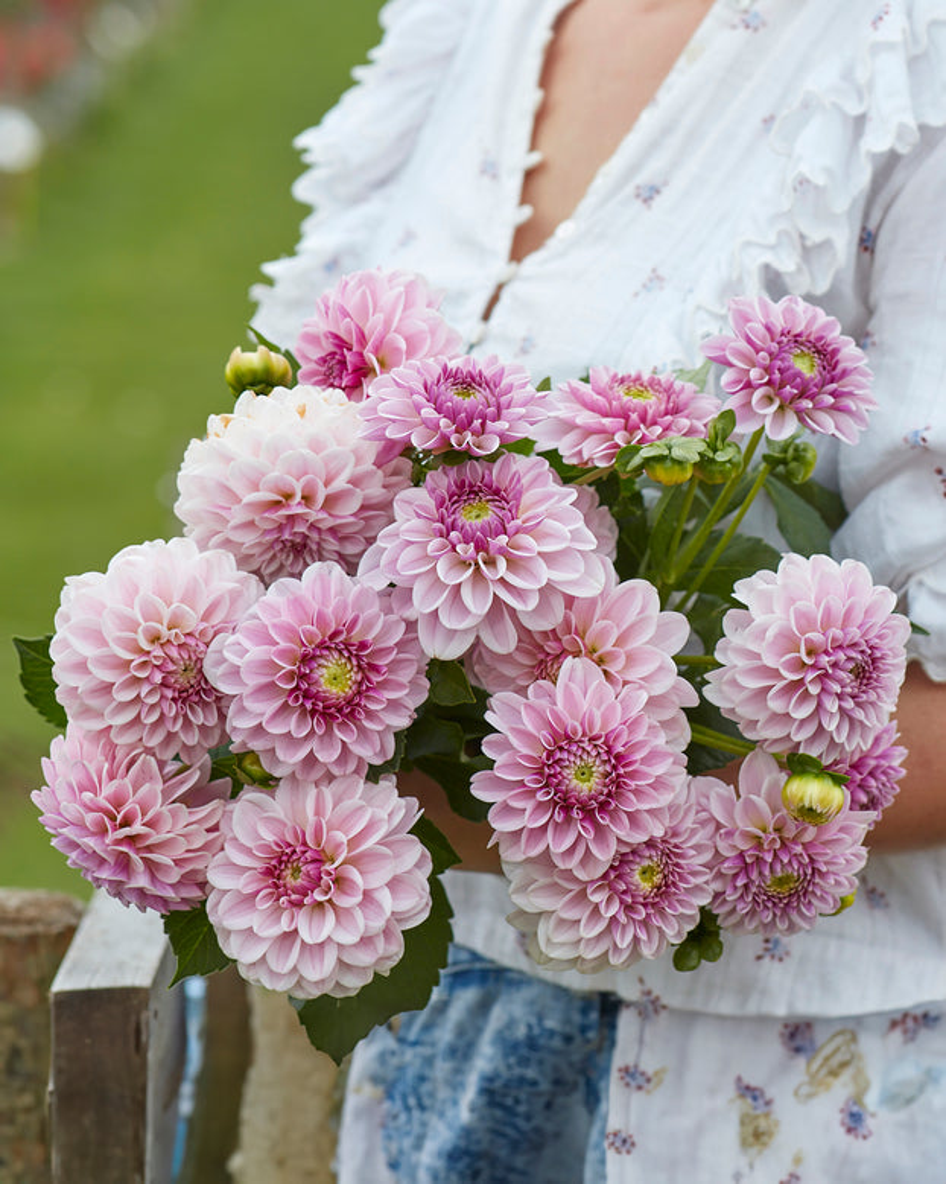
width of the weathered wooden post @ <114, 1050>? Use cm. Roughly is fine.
7 cm
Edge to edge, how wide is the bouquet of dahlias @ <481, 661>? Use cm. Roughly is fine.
36 cm
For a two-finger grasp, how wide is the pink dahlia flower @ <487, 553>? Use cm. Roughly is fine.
9 cm
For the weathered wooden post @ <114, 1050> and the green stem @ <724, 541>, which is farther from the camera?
the weathered wooden post
